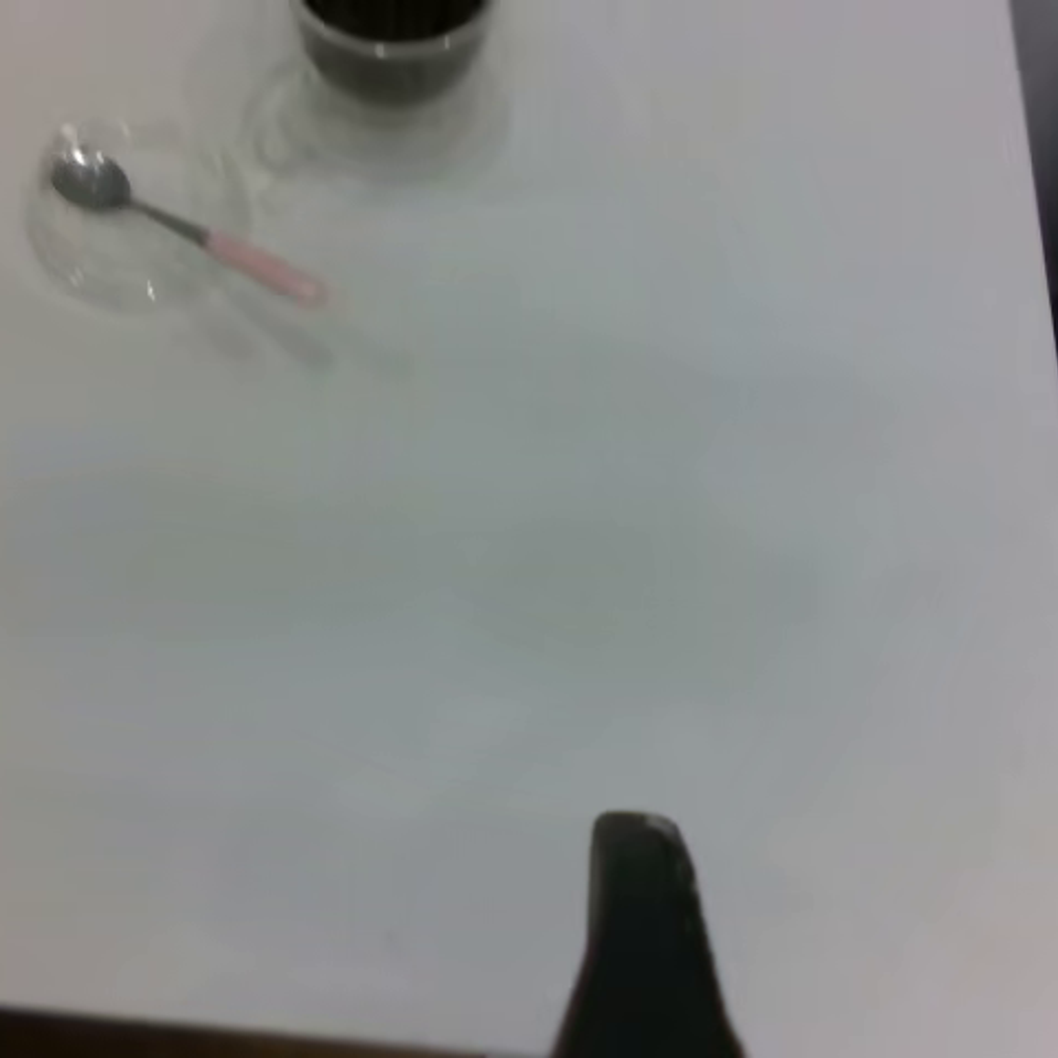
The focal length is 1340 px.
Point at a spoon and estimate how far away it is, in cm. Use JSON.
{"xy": [89, 177], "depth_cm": 54.3}
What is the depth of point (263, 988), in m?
0.426
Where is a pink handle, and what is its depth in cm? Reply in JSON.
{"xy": [256, 263], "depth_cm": 53.4}
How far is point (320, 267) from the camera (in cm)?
53.6
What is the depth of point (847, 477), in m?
0.512
